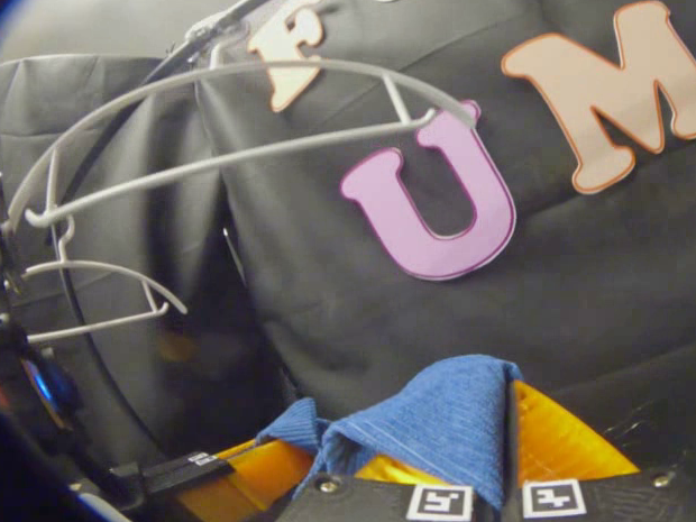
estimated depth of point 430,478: 8.1 centimetres.
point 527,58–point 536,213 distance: 31.7 centimetres.
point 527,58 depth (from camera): 46.7 centimetres.
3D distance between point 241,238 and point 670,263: 87.9 centimetres.
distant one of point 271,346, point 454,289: Point 271,346.
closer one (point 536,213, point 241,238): Point 536,213.
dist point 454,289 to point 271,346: 46.0 centimetres.
